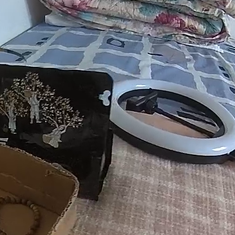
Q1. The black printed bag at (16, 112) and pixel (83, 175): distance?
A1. 0.096 meters

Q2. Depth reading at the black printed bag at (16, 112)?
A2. 0.268 meters

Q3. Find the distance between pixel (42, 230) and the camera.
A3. 0.246 meters

